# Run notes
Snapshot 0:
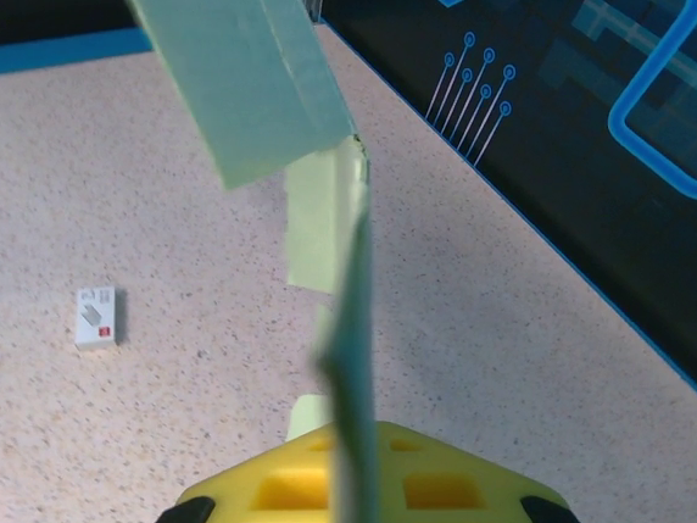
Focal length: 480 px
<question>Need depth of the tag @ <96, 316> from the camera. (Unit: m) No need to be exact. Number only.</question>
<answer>0.41</answer>
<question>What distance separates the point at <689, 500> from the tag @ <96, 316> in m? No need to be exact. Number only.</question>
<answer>0.56</answer>
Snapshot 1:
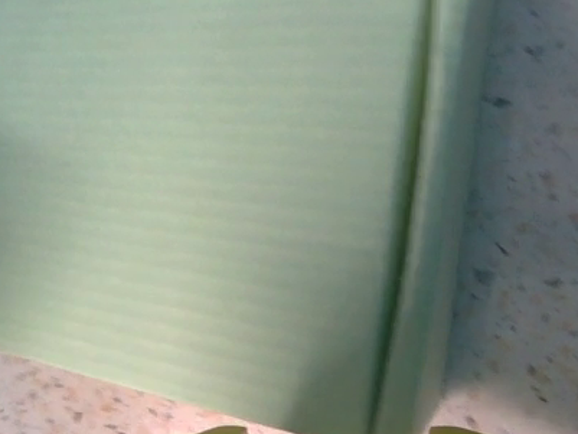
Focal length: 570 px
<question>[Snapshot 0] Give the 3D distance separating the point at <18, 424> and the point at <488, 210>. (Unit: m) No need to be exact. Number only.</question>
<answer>0.53</answer>
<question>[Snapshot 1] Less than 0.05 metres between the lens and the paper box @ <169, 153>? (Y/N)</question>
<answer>N</answer>
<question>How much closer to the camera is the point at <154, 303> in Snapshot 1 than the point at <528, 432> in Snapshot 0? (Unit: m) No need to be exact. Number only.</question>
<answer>0.32</answer>
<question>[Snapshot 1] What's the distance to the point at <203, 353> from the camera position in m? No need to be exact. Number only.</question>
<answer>0.11</answer>
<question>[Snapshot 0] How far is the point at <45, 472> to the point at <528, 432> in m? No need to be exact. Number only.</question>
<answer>0.40</answer>
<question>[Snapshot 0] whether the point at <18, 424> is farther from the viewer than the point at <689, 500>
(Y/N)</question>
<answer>N</answer>
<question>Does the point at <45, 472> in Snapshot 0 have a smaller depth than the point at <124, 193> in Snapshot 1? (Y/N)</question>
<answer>N</answer>
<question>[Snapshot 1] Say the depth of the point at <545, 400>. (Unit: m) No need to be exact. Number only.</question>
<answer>0.12</answer>
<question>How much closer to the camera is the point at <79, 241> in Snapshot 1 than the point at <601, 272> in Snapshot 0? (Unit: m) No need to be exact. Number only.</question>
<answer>0.44</answer>
